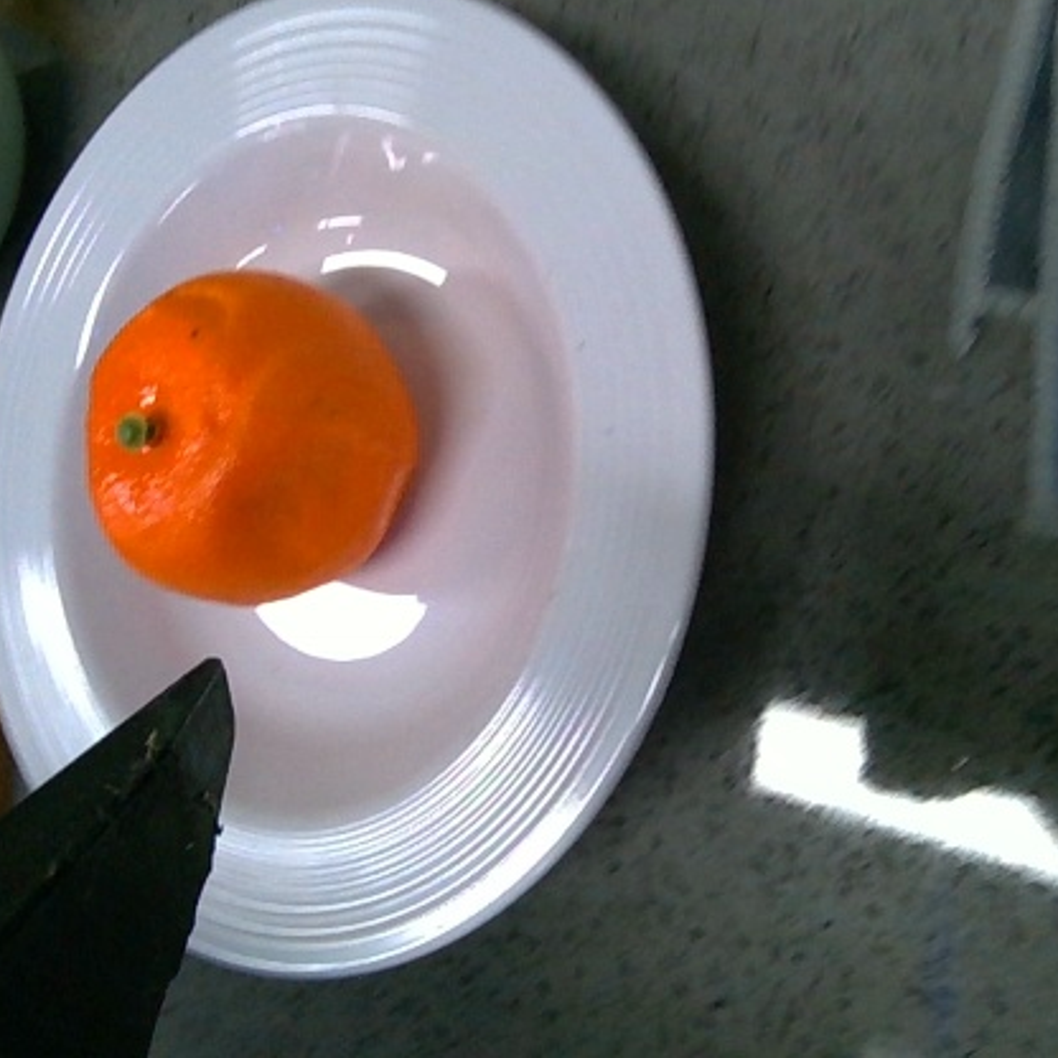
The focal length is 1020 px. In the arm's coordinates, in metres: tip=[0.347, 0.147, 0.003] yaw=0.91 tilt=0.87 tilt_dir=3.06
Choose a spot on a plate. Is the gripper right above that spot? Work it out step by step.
Plate: pixel (380, 141)
Going straight down, the gripper lands at: (887, 666)
Offset right in the picture ≈ -0.106 m
Offset up in the picture ≈ 0.120 m
Picture right, in the arm's axes = (cos(yaw), sin(yaw)) = (cos(0.91), sin(0.91)) = (0.614, 0.790)
Picture up, in the arm's axes = (-sin(yaw), cos(yaw)) = (-0.790, 0.614)
Move = offset right * picture right + offset up * picture up = -0.106 * (0.614, 0.790) + 0.120 * (-0.790, 0.614) = (-0.160, -0.010) m
New position = tip + move = (0.347, 0.147) + (-0.160, -0.010) = (0.187, 0.137) m
Distance to move = sqrt((-0.160)^2 + (-0.010)^2) = 0.160 m
Lined up (within 0.02 m)? 0.160 >= 0.02, so no
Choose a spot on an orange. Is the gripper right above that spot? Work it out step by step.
Orange: pixel (250, 428)
Going straight down, the gripper lands at: (887, 666)
Offset right in the picture ≈ -0.105 m
Offset up in the picture ≈ 0.044 m
Picture right, in the arm's axes = (cos(yaw), sin(yaw)) = (cos(0.91), sin(0.91)) = (0.614, 0.790)
Picture up, in the arm's axes = (-sin(yaw), cos(yaw)) = (-0.790, 0.614)
Move = offset right * picture right + offset up * picture up = -0.105 * (0.614, 0.790) + 0.044 * (-0.790, 0.614) = (-0.099, -0.056) m
New position = tip + move = (0.347, 0.147) + (-0.099, -0.056) = (0.248, 0.091) m
Distance to move = sqrt((-0.099)^2 + (-0.056)^2) = 0.114 m
Lined up (within 0.02 m)? 0.114 >= 0.02, so no
